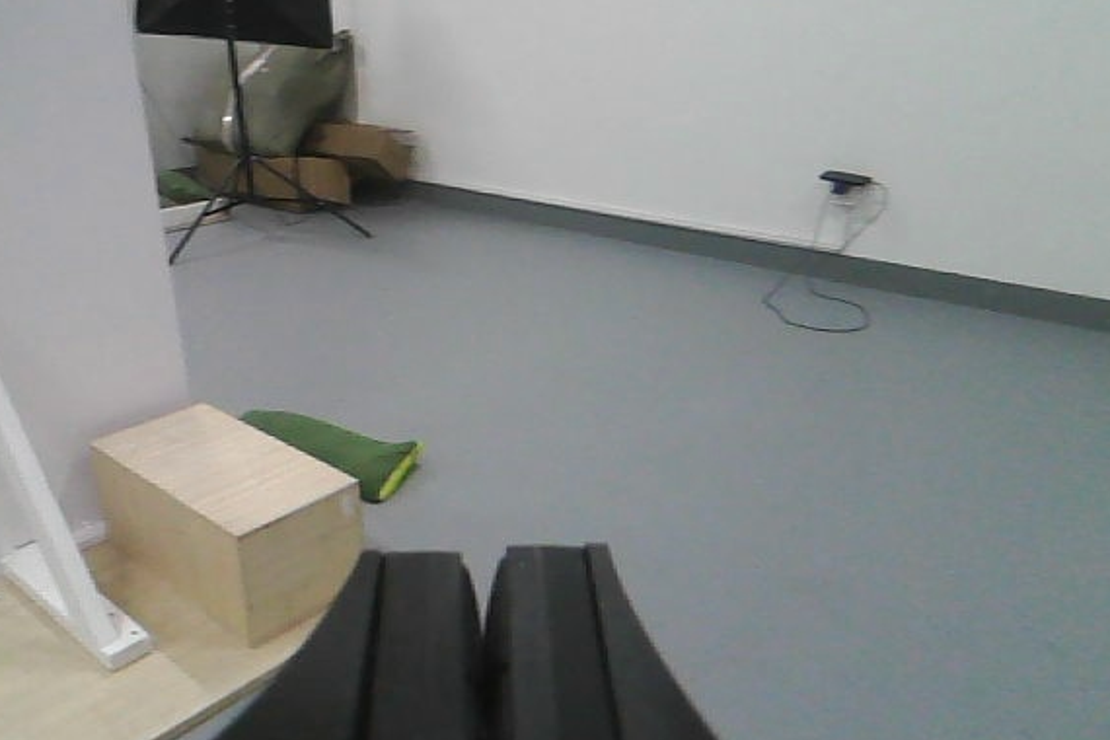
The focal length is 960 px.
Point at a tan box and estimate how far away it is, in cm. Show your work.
Position in the image: (236, 515)
Endpoints: (170, 582), (270, 438)
Apparent size = sqrt((270 - 170)**2 + (582 - 438)**2) = 175 px
Real size ~ 29.6 cm
Depth = focal length * real size / apparent size = 960 * 29.6 / 175 = 162.4 cm
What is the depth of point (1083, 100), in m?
2.744
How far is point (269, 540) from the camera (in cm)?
149.9
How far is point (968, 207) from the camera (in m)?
3.020
